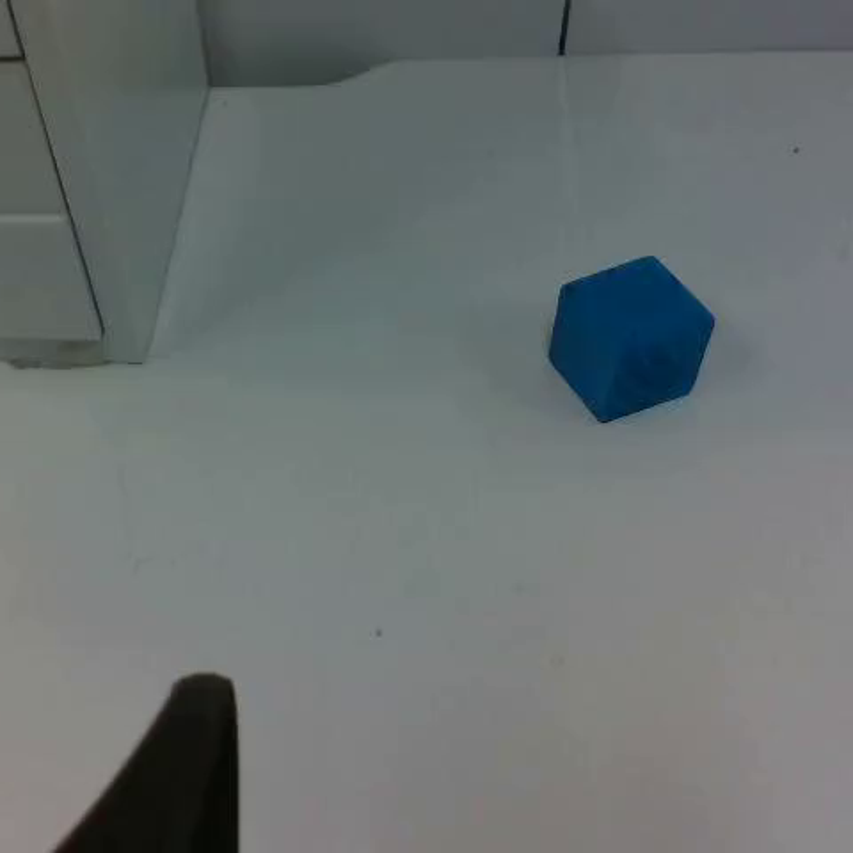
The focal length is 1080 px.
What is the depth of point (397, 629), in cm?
45.1
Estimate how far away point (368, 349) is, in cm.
56.2
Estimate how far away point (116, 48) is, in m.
0.517
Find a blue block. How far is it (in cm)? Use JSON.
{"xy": [631, 340], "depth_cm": 48.1}
